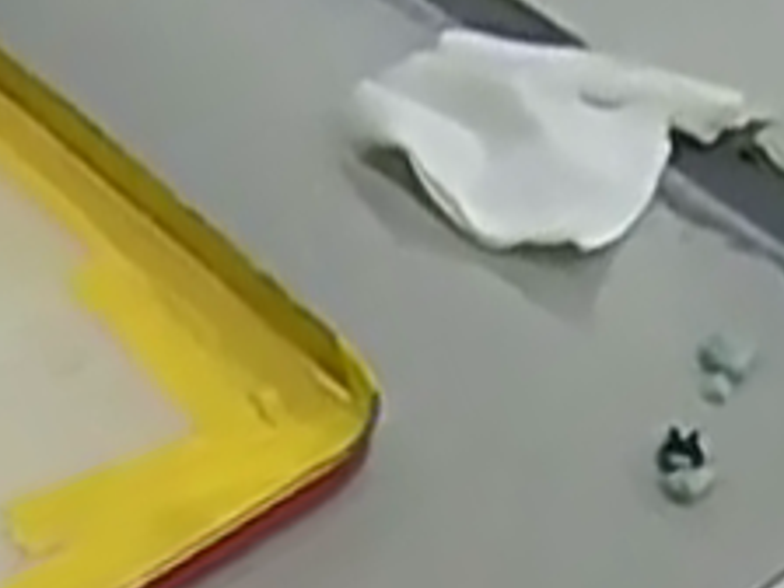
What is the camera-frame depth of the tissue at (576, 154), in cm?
55.7
